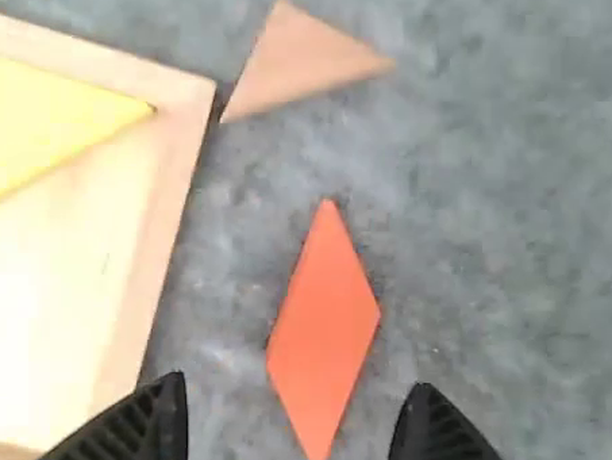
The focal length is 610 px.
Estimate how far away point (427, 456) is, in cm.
10.2
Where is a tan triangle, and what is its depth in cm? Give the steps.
Location: (301, 58)
Endpoints: (278, 1), (308, 95)
Size in the image = √((308 - 278)² + (95 - 1)²) = 99 px
True size ≈ 2.4 cm
Depth = focal length · true size / size in the image = 610 · 2.4 / 99 = 14.8 cm
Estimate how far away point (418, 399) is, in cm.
11.7
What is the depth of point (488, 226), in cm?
17.4
